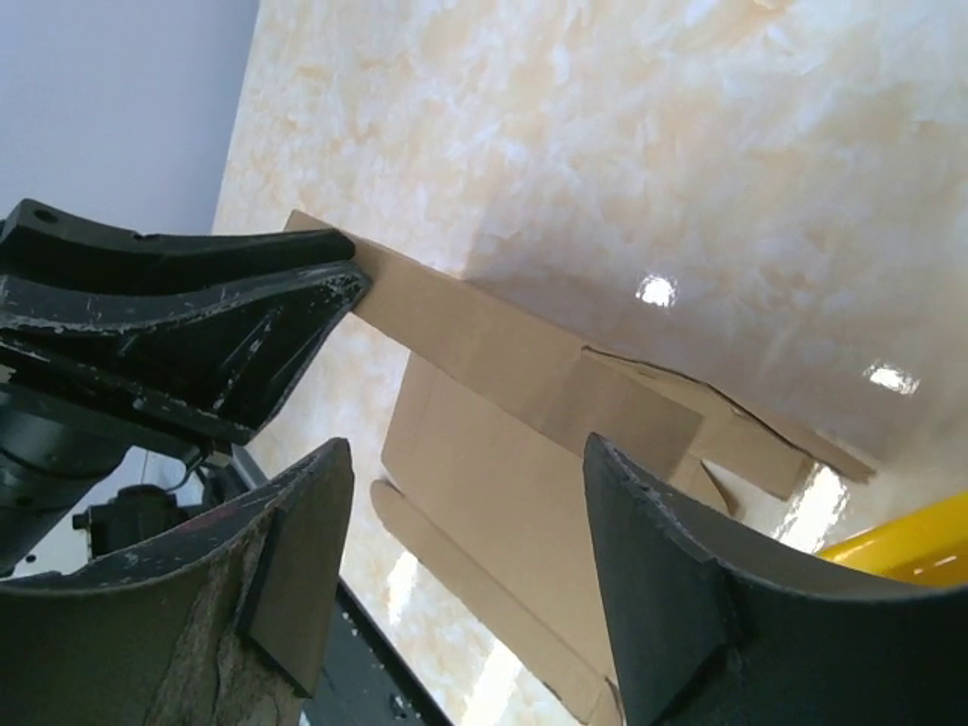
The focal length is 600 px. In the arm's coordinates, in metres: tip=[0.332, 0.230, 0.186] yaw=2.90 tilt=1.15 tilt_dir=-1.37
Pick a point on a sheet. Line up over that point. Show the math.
Sheet: pixel (499, 468)
Going straight down, the gripper lands at: (573, 445)
Gap right in the image ≈ -0.143 m
Gap up in the image ≈ -0.021 m
Image right, in the arm's axes = (cos(yaw), sin(yaw)) = (cos(2.90), sin(2.90)) = (-0.971, 0.239)
Image up, in the arm's axes = (-sin(yaw), cos(yaw)) = (-0.239, -0.971)
Move = gap right × image right + gap up × image up = -0.143 × (-0.971, 0.239) + (-0.021) × (-0.239, -0.971) = (0.144, -0.014) m
Target = tip + move = (0.332, 0.230) + (0.144, -0.014) = (0.476, 0.216) m
Length of the move = √(0.144² + (-0.014)²) = 0.145 m
Already lined up (within 0.02 m)? 0.145 ≥ 0.02, so no
